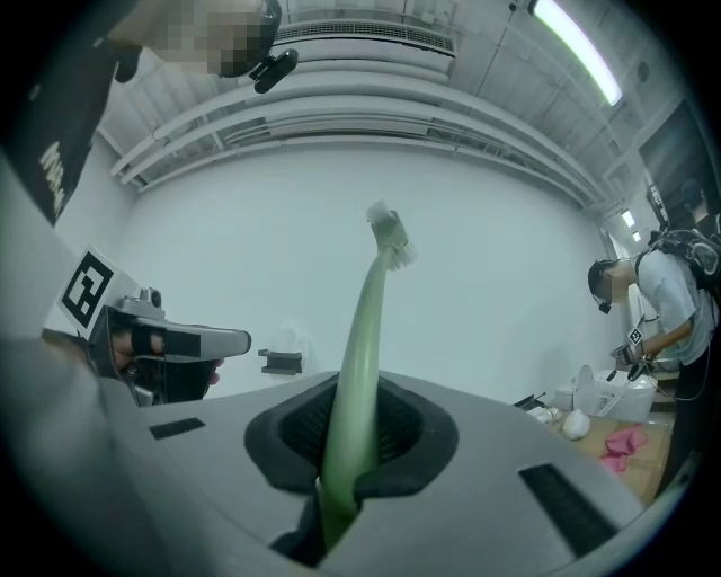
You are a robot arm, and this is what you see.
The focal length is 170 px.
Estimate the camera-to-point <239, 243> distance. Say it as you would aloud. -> thirty-five inches
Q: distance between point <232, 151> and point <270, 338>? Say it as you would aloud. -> sixty-two inches
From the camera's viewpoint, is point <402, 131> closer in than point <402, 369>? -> no
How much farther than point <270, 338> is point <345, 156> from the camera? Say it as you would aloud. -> sixteen inches
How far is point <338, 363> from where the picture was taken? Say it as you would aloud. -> twenty-eight inches
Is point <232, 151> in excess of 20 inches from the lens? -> yes
